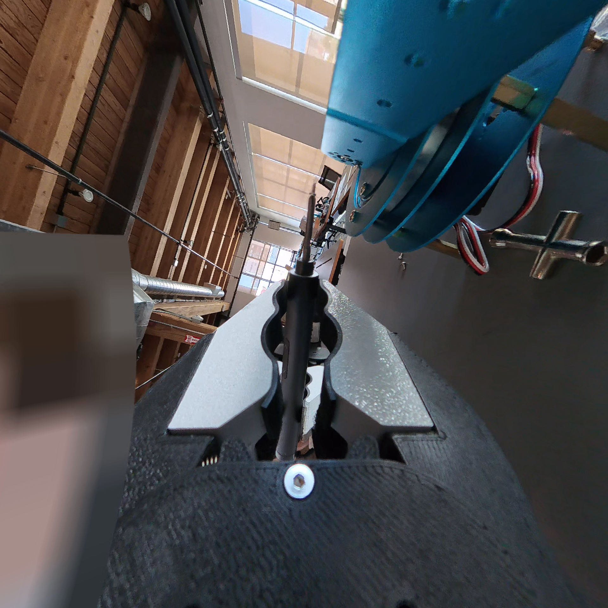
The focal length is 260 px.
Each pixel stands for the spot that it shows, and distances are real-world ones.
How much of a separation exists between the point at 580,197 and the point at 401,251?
0.069m

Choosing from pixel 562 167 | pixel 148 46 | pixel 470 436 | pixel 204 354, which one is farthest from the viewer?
pixel 148 46

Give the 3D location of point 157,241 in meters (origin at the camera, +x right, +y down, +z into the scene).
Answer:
(-2.313, -0.981, 4.020)

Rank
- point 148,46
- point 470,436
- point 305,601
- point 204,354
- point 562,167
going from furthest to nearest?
point 148,46, point 562,167, point 204,354, point 470,436, point 305,601

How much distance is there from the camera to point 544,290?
10.5 centimetres

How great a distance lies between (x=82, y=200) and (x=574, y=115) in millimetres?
3811

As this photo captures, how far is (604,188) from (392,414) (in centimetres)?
11.6

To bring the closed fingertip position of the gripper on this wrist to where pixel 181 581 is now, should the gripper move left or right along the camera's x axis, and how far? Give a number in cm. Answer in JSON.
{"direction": "left", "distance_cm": 1.7}

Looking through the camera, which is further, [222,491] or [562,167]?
[562,167]

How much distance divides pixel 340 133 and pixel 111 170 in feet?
13.086

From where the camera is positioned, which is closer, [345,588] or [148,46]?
[345,588]

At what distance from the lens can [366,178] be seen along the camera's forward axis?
0.135 metres

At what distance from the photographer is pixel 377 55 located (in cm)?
4.2

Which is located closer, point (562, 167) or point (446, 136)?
point (446, 136)

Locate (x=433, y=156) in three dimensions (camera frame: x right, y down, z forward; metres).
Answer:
(0.046, -0.053, 0.091)

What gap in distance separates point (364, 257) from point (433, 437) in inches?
12.50

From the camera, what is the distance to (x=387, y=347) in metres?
0.087

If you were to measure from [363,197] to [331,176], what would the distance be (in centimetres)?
507.2

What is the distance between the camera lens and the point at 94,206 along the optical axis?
2.955 meters

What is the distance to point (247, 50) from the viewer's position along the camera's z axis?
3.775 m

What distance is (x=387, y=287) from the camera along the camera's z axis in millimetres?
254

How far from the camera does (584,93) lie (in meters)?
0.113

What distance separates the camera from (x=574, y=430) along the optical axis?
8.3 cm

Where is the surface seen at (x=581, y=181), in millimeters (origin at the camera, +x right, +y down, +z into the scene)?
(112, -49, 103)

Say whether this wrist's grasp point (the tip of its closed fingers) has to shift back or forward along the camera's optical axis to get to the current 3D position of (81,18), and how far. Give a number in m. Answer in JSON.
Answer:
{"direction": "forward", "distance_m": 1.827}

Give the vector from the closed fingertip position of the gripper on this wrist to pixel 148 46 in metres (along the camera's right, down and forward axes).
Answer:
(-1.843, -3.046, 2.877)

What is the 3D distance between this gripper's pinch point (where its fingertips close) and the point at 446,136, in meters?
0.094
